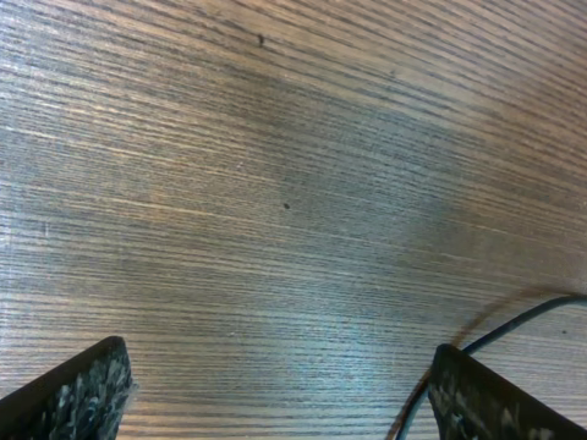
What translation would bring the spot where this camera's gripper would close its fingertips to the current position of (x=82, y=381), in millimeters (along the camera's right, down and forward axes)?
(-37, -4, -22)

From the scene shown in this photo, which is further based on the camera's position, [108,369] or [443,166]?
[443,166]

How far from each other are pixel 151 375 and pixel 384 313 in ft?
0.307

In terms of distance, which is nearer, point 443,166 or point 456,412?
point 456,412

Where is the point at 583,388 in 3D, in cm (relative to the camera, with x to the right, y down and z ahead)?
(17.1, 9.9, 23.4)

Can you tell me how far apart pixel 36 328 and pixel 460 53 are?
165 millimetres

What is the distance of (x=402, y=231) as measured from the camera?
153mm

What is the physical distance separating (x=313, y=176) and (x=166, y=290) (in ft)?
0.203

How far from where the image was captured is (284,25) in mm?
115

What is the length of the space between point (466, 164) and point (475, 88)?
0.090 ft

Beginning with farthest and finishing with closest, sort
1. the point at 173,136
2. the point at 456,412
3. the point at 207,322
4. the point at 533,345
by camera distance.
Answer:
the point at 533,345 > the point at 207,322 > the point at 173,136 > the point at 456,412

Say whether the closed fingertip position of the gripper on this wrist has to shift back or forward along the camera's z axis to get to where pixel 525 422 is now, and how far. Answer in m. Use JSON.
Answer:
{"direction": "back", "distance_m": 0.034}

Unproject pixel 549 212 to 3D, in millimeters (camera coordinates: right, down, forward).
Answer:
(112, -3, 175)

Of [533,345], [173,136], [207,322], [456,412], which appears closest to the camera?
[456,412]

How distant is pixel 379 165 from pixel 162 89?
76 mm

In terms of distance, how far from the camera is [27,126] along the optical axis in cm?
10.3

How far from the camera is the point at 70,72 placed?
102 millimetres

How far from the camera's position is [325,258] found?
5.77 inches

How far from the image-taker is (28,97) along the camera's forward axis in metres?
0.101

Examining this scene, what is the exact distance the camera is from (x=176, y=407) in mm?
148

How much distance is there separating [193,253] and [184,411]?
6.6cm

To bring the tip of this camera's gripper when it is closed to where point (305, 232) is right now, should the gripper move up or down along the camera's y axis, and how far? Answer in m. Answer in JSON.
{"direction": "up", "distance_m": 0.029}

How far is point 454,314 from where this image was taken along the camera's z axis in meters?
0.178

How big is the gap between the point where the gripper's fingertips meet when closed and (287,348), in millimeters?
62

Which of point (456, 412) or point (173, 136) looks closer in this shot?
point (456, 412)

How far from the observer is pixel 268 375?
0.157 metres

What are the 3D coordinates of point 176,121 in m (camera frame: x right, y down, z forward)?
(-0.034, -0.029, 0.115)
